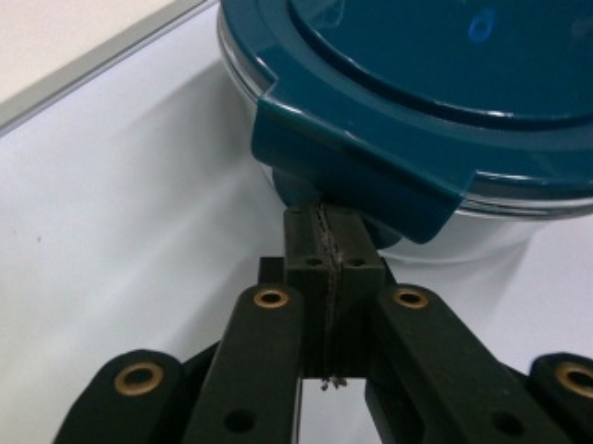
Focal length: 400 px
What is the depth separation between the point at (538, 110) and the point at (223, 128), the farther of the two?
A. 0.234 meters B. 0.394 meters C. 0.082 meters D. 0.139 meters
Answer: C
